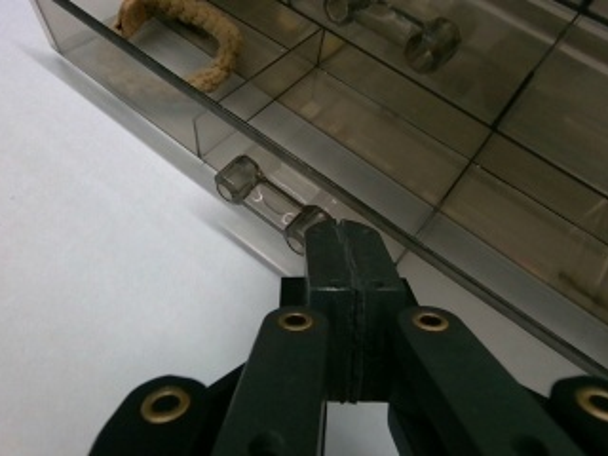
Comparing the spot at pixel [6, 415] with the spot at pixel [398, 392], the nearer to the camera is the spot at pixel [398, 392].
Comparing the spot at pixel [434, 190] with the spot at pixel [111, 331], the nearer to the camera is the spot at pixel [111, 331].
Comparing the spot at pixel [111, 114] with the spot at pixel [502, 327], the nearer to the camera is the spot at pixel [502, 327].
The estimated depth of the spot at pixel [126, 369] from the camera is 10.5 cm.
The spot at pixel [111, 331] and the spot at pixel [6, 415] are 2.8 cm apart.
